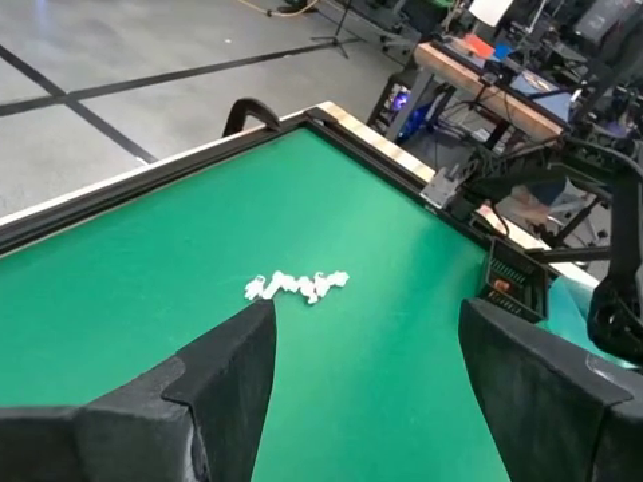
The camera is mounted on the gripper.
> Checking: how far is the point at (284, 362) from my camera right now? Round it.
48 centimetres.
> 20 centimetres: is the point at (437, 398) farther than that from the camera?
Yes.
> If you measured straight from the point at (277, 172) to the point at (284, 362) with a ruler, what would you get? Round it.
37 centimetres.
